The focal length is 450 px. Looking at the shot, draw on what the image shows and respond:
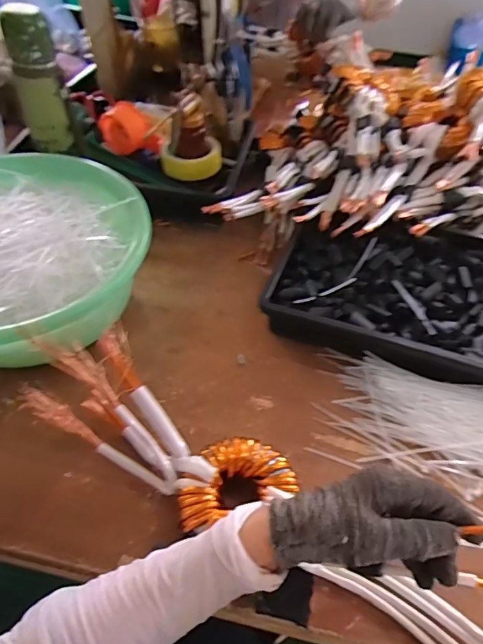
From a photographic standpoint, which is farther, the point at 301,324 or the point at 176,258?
the point at 176,258

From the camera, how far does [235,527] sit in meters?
0.30

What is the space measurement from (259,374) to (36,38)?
518 mm

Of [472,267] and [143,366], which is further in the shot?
[472,267]

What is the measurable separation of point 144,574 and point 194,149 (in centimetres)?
62.8

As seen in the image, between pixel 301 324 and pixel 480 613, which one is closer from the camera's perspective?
pixel 480 613

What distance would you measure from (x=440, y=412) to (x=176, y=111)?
0.55 m

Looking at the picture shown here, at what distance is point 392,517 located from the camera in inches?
11.48

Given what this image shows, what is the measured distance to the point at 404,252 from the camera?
632 millimetres

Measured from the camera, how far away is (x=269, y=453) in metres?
0.45

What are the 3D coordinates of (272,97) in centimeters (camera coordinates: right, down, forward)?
(7.0, -49.0, 101.8)

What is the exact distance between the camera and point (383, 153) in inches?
26.24

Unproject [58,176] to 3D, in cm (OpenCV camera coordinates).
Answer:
(-24.8, -19.7, 64.1)

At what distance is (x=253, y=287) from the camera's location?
668mm

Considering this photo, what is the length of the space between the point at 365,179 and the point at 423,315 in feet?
0.70

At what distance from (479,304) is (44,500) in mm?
584

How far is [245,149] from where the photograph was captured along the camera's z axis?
2.563 feet

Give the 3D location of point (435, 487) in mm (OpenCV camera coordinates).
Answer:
(137, 118, 304)

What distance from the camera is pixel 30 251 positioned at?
0.55 m

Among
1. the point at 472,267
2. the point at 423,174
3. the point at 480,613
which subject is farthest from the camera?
the point at 423,174

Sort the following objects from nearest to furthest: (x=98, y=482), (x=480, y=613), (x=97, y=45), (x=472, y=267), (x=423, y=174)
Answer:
(x=480, y=613) < (x=98, y=482) < (x=472, y=267) < (x=423, y=174) < (x=97, y=45)

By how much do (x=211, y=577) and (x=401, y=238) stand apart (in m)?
0.51

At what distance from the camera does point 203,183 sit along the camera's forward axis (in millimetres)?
780
